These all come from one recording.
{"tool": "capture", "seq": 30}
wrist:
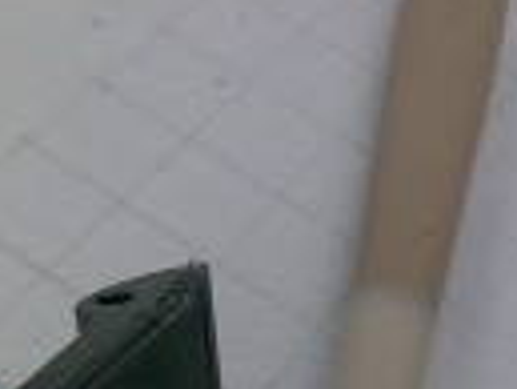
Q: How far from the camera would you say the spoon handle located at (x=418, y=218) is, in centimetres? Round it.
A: 17 cm from the camera.
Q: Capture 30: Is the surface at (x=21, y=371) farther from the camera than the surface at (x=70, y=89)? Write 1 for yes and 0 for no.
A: 0
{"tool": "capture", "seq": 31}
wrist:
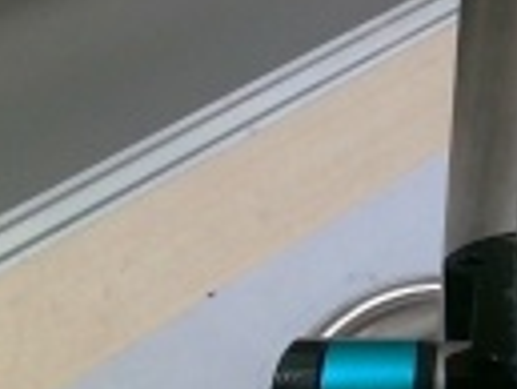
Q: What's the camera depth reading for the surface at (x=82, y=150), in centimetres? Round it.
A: The depth is 131 cm.
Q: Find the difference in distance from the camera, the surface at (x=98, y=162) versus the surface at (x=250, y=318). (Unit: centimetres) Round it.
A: Approximately 92 cm.
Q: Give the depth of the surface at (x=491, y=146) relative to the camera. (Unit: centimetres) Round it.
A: It's about 16 cm away.
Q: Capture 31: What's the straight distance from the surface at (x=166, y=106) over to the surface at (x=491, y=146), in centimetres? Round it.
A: I'd say 120 cm.
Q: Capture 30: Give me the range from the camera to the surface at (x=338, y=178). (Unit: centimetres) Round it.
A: Depth: 18 cm.
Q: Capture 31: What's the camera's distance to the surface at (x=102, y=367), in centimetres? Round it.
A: The depth is 37 cm.
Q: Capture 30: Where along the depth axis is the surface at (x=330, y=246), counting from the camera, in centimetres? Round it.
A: 18 cm.
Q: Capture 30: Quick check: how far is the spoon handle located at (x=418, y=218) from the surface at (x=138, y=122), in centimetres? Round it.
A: Straight line: 6 cm.
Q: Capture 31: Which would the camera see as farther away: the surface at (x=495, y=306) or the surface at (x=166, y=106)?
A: The surface at (x=166, y=106) is deeper.
